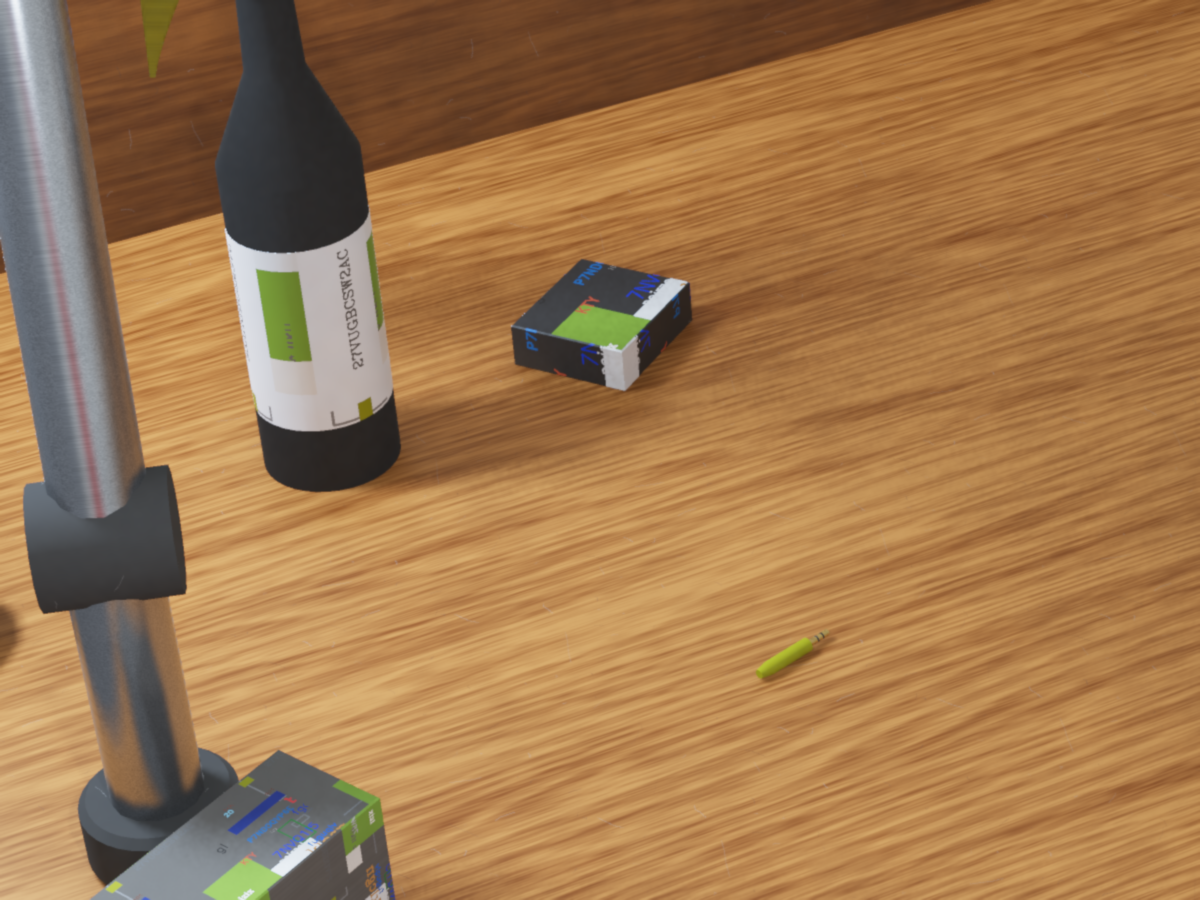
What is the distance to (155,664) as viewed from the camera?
1.326 metres

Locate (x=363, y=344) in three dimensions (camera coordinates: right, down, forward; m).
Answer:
(-0.125, -0.056, 1.603)

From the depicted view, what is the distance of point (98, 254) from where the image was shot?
1253 mm

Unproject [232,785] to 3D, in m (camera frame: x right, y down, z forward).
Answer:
(-0.169, 0.154, 1.388)

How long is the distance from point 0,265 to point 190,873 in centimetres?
79.9

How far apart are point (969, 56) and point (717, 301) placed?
342 millimetres

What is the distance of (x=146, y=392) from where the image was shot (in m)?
1.739

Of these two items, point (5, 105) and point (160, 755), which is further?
point (160, 755)

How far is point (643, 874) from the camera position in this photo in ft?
4.484

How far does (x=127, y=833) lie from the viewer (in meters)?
1.363

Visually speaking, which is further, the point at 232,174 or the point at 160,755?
the point at 232,174

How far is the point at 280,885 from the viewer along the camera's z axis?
1.274 m

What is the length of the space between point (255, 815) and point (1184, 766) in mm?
429

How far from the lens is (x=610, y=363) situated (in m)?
1.695

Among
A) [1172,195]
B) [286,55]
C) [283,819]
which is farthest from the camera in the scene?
[1172,195]

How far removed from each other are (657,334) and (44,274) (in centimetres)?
54.4

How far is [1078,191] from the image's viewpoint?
1.850 metres

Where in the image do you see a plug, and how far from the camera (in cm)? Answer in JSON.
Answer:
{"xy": [789, 655], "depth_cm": 148.1}
